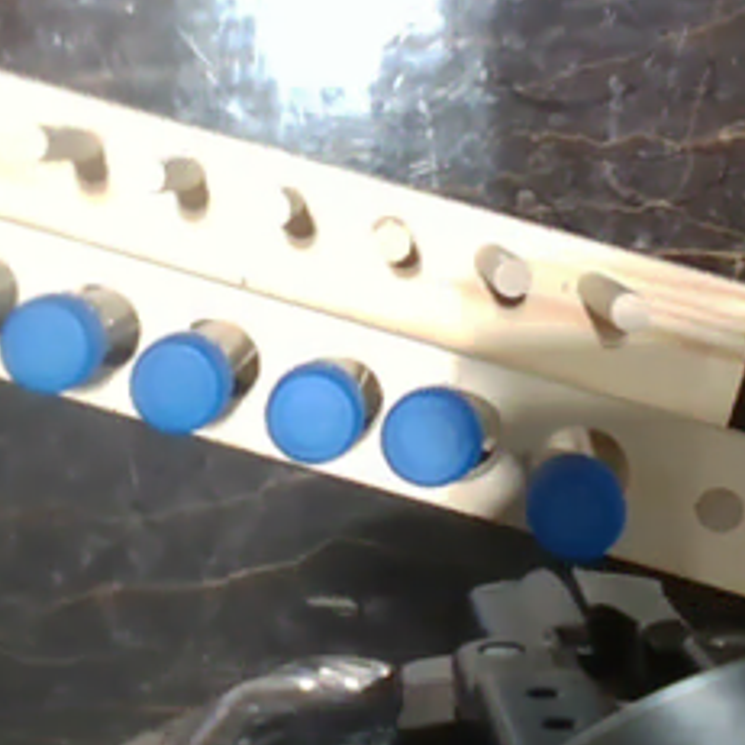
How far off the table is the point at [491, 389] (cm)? 8.4 cm
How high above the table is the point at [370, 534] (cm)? 0.0 cm
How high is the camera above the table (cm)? 40.8 cm
